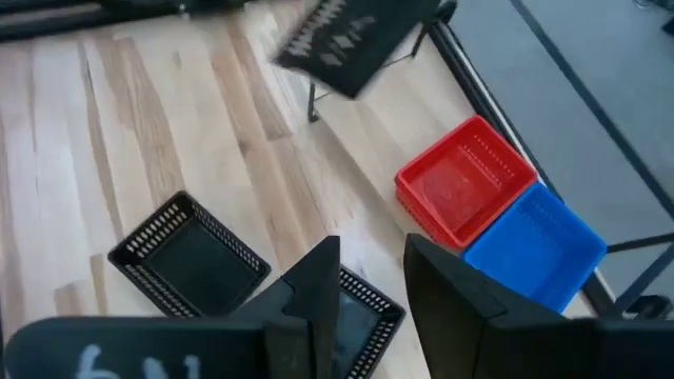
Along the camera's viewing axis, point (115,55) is 21.7 in out.
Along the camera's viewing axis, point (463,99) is 24.0 in out.
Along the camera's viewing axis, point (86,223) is 17.5 in out.
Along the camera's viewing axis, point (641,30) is 81.8 in out.
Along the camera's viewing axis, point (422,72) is 22.3 in out.
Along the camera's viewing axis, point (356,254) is 18.9 in out.
